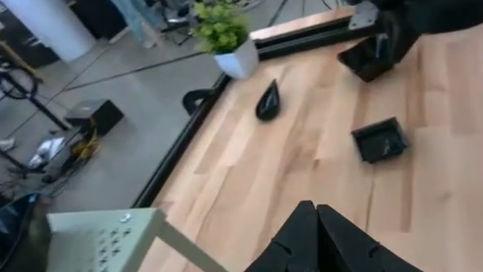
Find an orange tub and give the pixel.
No orange tub in view, so I can't say.
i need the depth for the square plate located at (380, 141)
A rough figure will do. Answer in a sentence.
In camera coordinates, the square plate located at (380, 141) has a depth of 41 cm.
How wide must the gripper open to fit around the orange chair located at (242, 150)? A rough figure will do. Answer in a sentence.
This photo doesn't show any orange chair.
